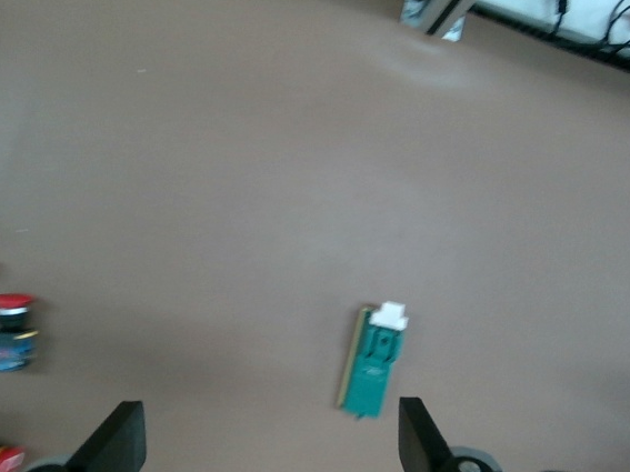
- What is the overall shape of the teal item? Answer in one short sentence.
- It is roughly rectangular and longer than it is wide.
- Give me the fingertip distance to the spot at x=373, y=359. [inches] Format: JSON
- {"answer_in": 13.4}
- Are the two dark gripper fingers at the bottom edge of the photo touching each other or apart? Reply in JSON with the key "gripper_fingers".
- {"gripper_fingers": "apart"}
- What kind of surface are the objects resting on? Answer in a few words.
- A plain, smooth greyish-beige surface
